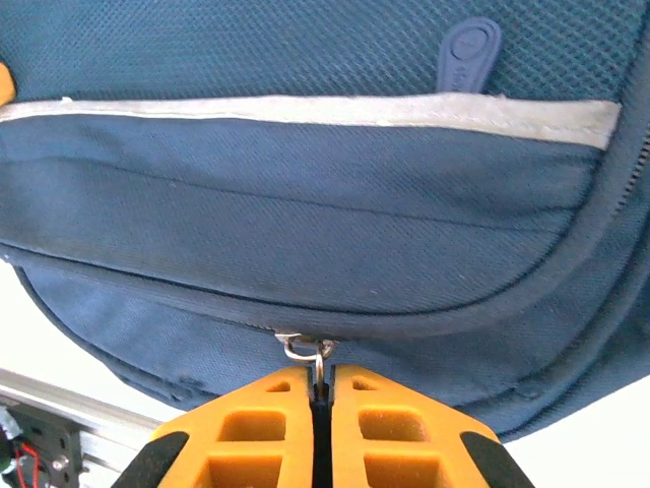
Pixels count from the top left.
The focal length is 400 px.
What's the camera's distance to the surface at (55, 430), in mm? Around 361 millimeters.
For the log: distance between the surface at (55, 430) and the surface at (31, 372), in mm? Around 62 millimeters.
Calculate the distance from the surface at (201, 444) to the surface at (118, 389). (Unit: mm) Around 329 millimeters.
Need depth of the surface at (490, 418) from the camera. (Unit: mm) Around 118 millimeters.
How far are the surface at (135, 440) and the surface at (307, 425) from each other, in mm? Around 343 millimeters.
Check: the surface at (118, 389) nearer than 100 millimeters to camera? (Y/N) N.
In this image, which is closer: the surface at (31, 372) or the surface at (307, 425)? The surface at (307, 425).
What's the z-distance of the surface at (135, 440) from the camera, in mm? Around 335 millimeters.
